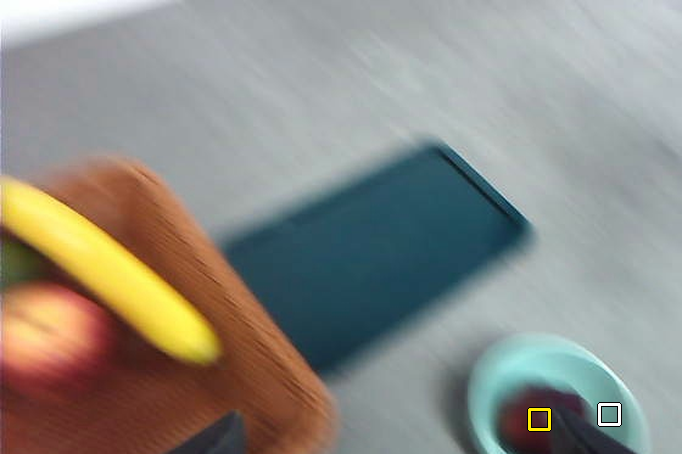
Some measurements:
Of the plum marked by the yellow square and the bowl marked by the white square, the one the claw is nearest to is the plum.
